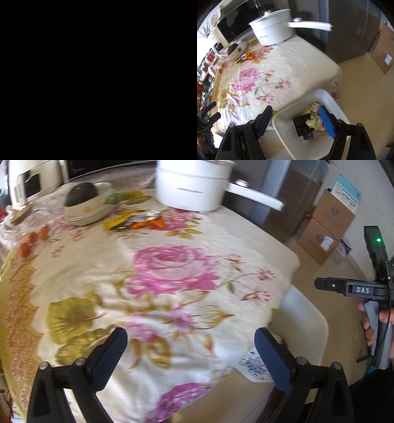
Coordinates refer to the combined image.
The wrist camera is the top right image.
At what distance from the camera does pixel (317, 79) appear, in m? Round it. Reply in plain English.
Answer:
Pixel (317, 79) is at a depth of 0.22 m.
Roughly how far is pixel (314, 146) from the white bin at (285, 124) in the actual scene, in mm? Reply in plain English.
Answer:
The real-world distance between pixel (314, 146) and the white bin at (285, 124) is approximately 249 mm.
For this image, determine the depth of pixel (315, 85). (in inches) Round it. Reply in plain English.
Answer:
Looking through the camera, pixel (315, 85) is about 9 in away.
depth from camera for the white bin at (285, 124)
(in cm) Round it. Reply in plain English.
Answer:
The white bin at (285, 124) is at a depth of 32 cm.
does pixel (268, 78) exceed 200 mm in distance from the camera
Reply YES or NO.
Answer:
YES.
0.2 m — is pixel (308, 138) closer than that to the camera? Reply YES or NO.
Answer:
NO.
